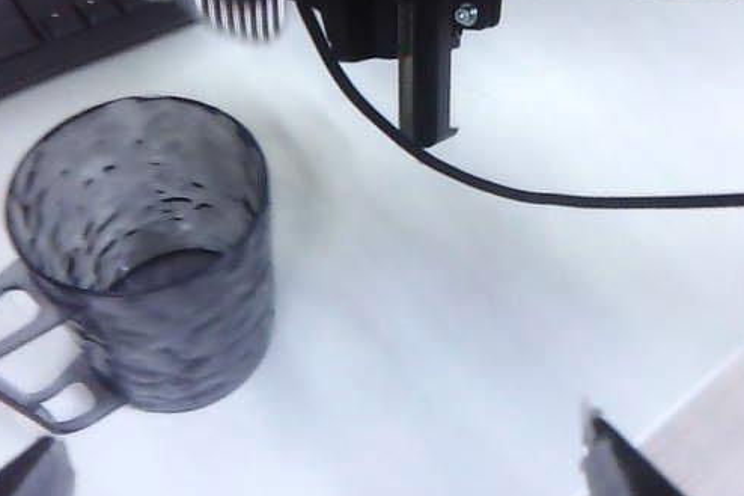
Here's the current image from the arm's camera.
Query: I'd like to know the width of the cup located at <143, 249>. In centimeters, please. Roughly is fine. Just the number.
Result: 10
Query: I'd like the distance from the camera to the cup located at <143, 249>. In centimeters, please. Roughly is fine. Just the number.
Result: 30
